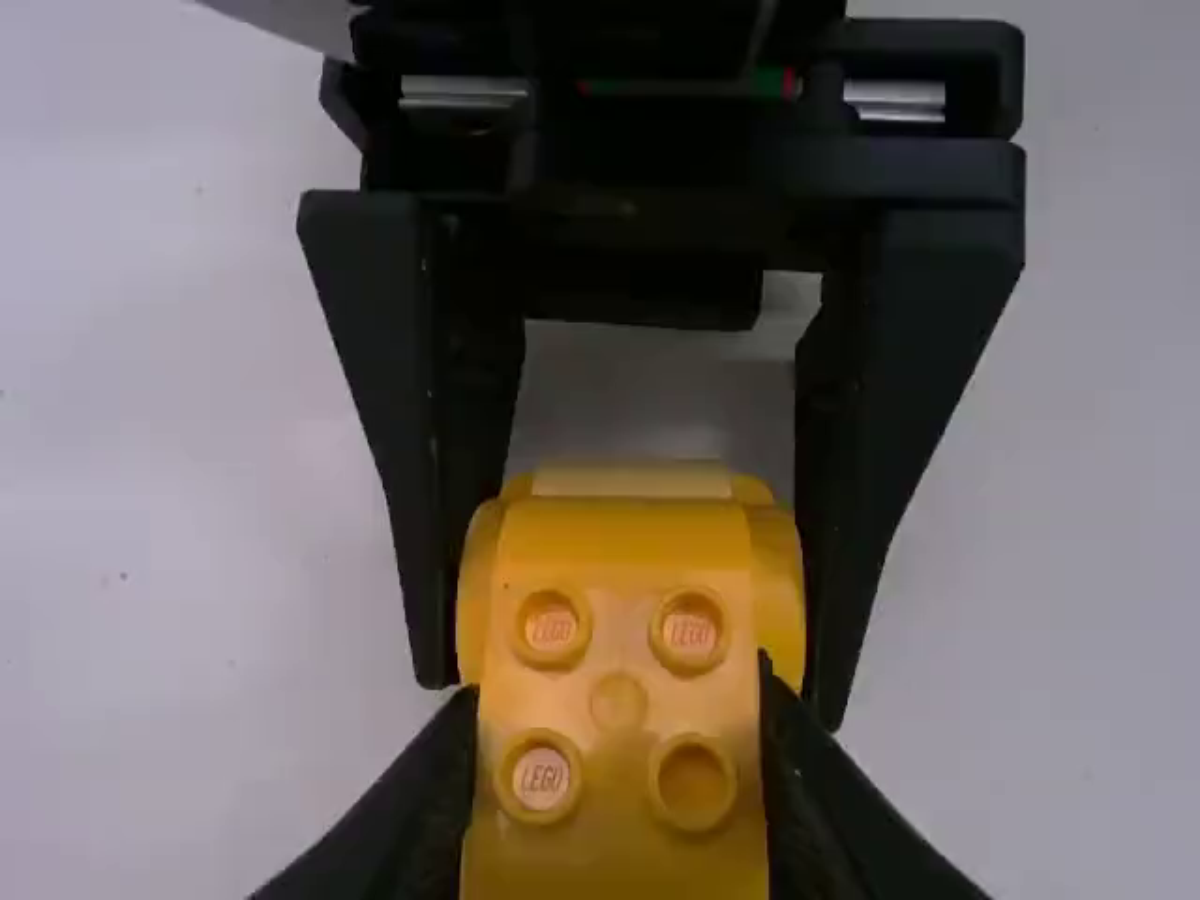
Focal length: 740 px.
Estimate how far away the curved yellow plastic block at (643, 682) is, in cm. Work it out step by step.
Actual size ≈ 4.1 cm
Edge pixels: (479, 682), (799, 682)
Size in the image = 799 - 479 = 320 px
Distance from the camera = focal length * actual size / size in the image = 740 * 4.1 / 320 = 9.5 cm
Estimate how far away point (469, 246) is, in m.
0.11
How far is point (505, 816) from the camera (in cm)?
8.0
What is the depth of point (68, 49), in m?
0.24
